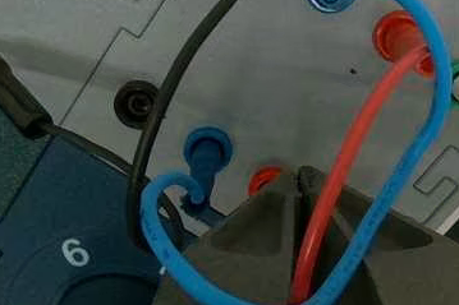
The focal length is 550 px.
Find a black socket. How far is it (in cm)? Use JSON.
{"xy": [136, 96], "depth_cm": 15.1}
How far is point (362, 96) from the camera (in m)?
0.152
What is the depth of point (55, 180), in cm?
16.0
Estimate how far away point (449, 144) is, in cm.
15.6
